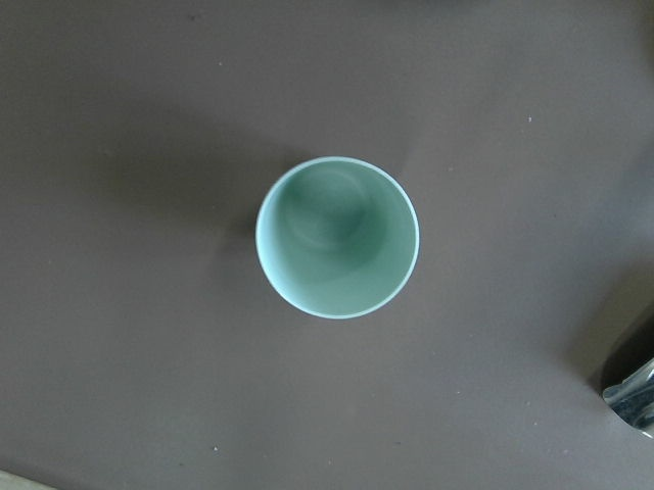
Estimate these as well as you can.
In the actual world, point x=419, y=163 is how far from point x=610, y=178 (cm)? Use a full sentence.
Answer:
Point x=419, y=163 and point x=610, y=178 are 12.6 cm apart.
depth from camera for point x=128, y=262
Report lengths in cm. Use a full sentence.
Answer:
The distance from the camera to point x=128, y=262 is 29.7 cm.
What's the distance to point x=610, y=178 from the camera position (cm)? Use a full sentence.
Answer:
By my estimate, point x=610, y=178 is 30.5 cm from the camera.
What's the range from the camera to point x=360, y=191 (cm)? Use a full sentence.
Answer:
The range from the camera to point x=360, y=191 is 29.4 cm.
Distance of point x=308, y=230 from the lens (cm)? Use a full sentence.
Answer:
From the viewpoint of this photo, point x=308, y=230 is 29.9 cm away.
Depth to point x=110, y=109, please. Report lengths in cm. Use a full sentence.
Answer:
In this image, the depth of point x=110, y=109 is roughly 27.2 cm.
